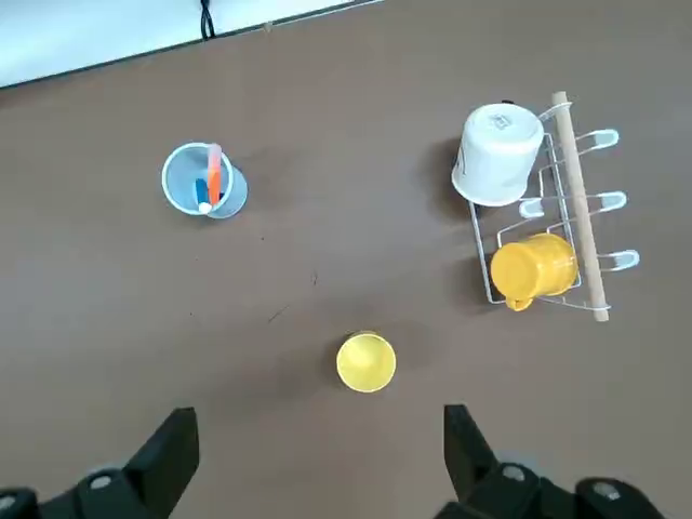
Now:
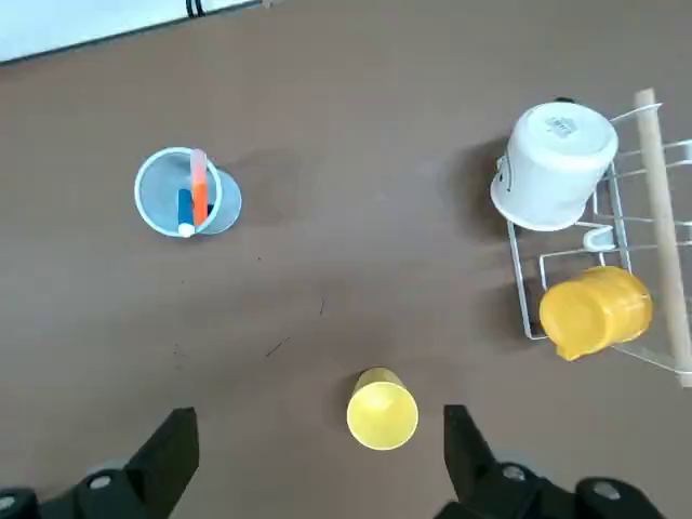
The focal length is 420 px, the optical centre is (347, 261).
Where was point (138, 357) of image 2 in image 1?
[159, 324]
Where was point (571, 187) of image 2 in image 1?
[510, 168]
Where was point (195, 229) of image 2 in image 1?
[211, 208]
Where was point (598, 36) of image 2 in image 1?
[540, 52]
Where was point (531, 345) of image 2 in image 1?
[492, 308]
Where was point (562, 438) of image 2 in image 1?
[521, 388]
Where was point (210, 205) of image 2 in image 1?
[221, 193]
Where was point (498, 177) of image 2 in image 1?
[457, 166]
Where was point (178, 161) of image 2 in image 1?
[195, 156]
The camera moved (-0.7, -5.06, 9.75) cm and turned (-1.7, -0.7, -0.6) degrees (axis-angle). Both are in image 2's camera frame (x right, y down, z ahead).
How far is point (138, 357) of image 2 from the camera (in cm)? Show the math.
In image 1: (159, 324)
Lens distortion: small
Without the rotation = (159, 324) rotated by (1.7, 0.7, 0.6) degrees = (165, 309)
Shift in y = 309 − 357 = -48 px
Pixels from centre = 309 − 261 = 48 px
Depth = (focal length × move down − pixels from centre × move ahead) ÷ shift = (420 × (-5.06) − 48 × 9.75) ÷ (-48) = (-2125.2 − 468) ÷ (-48) = -2593.2 ÷ (-48) = 54.0 cm
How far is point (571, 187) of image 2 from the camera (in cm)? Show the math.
In image 1: (510, 168)
Lens distortion: small
Without the rotation = (510, 168) rotated by (1.7, 0.7, 0.6) degrees = (518, 156)
Shift in x = 518 − 571 = -53 px
Pixels from centre = 518 − 347 = 171 px
Depth = (focal length × move right − pixels from centre × move ahead) ÷ shift = (420 × (-0.7) − 171 × 9.75) ÷ (-53) = (-294 − 1667.25) ÷ (-53) = -1961.25 ÷ (-53) = 37.0 cm
